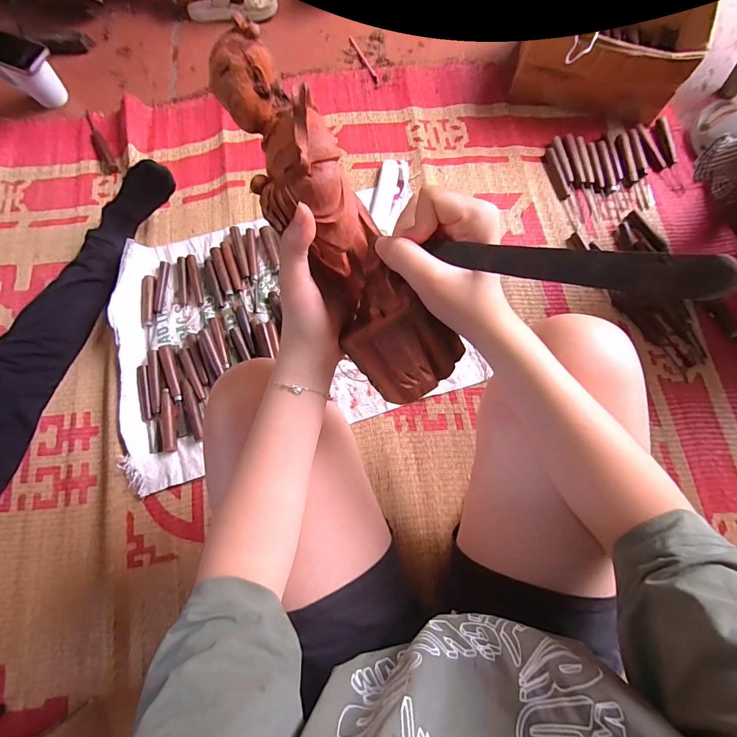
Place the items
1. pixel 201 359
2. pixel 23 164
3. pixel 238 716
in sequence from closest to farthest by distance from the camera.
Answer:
1. pixel 238 716
2. pixel 201 359
3. pixel 23 164

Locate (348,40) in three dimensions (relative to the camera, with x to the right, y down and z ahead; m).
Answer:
(-0.051, -0.815, 0.893)

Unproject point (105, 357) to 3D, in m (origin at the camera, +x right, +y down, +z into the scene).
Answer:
(-0.510, -0.022, 0.698)

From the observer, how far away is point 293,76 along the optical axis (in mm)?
851

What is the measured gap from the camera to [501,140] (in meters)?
0.802

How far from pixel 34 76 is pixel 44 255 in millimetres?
423

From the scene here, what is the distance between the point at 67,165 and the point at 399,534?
3.530 ft

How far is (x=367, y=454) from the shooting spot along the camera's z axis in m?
0.648

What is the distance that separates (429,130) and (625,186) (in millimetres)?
432

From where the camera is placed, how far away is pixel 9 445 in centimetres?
62.0

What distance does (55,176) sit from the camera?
2.688ft

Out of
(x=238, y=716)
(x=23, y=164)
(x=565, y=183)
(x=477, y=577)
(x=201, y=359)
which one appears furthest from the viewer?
(x=23, y=164)

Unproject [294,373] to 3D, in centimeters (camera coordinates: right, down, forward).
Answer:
(-5.7, 0.4, 27.7)

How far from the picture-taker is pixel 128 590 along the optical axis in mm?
599

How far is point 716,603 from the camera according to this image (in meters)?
0.199

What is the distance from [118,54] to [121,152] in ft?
1.096

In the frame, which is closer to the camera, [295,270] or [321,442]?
[295,270]

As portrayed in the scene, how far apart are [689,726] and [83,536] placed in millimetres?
792

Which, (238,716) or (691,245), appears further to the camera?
(691,245)

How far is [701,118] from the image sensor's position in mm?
745

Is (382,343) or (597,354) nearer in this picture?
(382,343)

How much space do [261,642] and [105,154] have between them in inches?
40.69

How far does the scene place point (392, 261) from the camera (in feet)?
0.754
